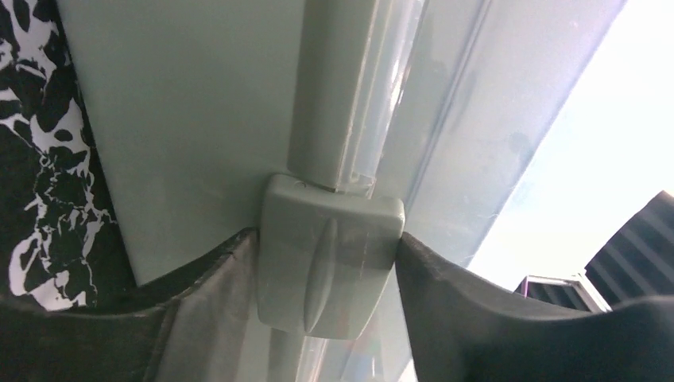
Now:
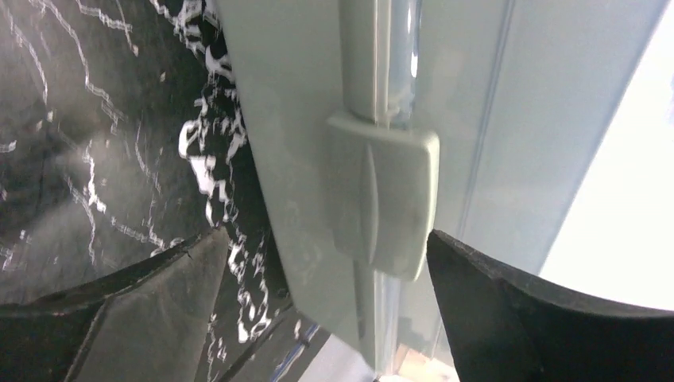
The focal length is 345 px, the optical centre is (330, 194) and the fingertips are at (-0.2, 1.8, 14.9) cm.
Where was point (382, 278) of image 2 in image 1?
[311, 344]
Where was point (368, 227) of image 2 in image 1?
[315, 297]
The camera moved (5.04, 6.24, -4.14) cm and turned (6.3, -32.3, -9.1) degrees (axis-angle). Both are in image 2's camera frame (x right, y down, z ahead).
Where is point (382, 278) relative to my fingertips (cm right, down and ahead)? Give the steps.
Same point in image 1: (311, 344)
Lens distortion: small
With the camera's turn undone = (311, 344) rotated by (-6.3, 32.3, 9.1) degrees = (493, 426)
Parallax in y = 426 - 278 = 148 px
Pixels from centre = 426 - 194 = 232 px
Depth = (focal length * move down - pixels from centre * move ahead) / parallax = (345 * 6.24 - 232 * (-4.14)) / 148 = (2152.8 - (-960.48)) / 148 = 3113.28 / 148 = 21.0 cm
Right of the camera = (x - centre x) * depth / focal length = (382 - 330) * 21.0 / 345 = 3.2 cm
Down from the camera = (y - centre y) * depth / focal length = (278 - 194) * 21.0 / 345 = 5.1 cm
From the fingertips = (right, down, depth) - fingertips = (3.2, 5.1, 21.0) - (-0.2, 1.8, 14.9) = (3.4, 3.3, 6.1) cm
If I closed now, would that point be between the fingertips? no
